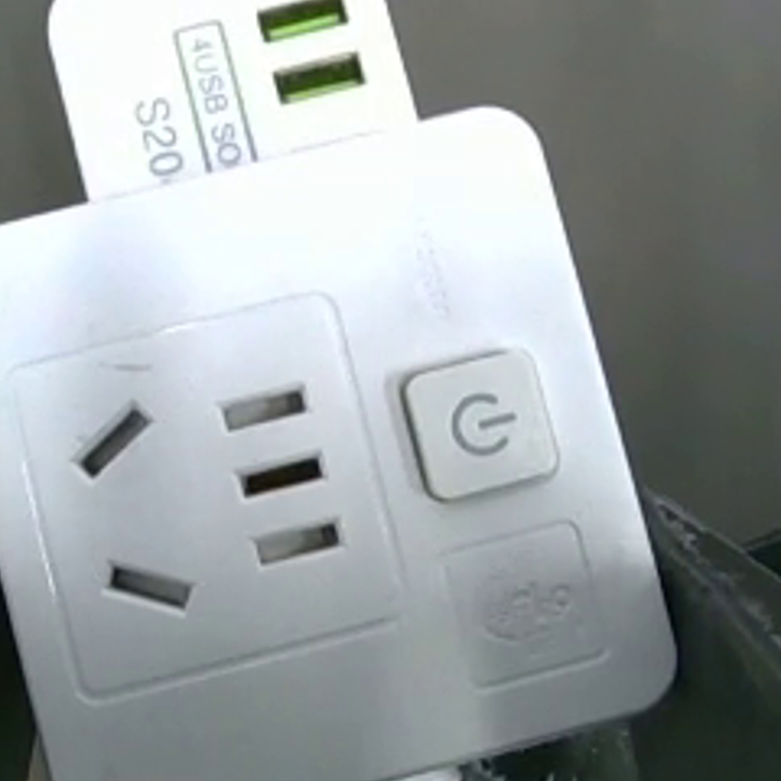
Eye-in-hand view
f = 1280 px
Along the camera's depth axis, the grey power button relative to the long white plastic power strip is closer.
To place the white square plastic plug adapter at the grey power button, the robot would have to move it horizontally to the right in the image.
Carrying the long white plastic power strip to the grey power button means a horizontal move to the right in the frame.
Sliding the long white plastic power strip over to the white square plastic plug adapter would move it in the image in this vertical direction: down.
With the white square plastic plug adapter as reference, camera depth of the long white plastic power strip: farther.
